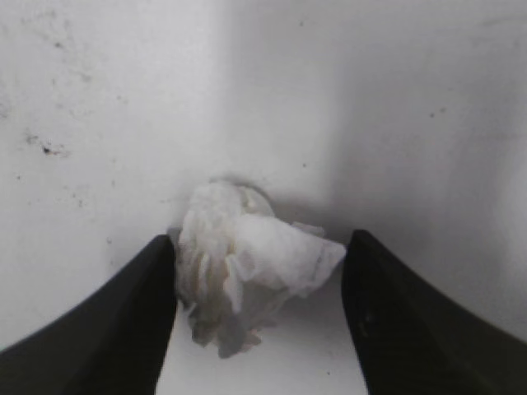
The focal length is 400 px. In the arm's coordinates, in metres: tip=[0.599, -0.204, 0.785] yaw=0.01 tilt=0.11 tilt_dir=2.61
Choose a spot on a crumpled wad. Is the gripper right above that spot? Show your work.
Crumpled wad: at (243, 263)
Going straight down, the gripper lands at: (261, 267)
Gap right in the image ≈ -0.004 m
Gap up in the image ≈ 0.009 m
Image right, in the arm's axes = (cos(yaw), sin(yaw)) = (cos(0.01), sin(0.01)) = (1.000, 0.010)
Image up, in the arm's axes = (-sin(yaw), cos(yaw)) = (-0.010, 1.000)
Move = gap right · image right + gap up · image up = -0.004 · (1.000, 0.010) + 0.009 · (-0.010, 1.000) = (-0.004, 0.009) m
Target = tip + move = (0.599, -0.204) + (-0.004, 0.009) = (0.595, -0.195) m
Length of the move = √((-0.004)² + 0.009²) = 0.010 m
Lined up (within 0.02 m)? 0.010 < 0.02, so yes
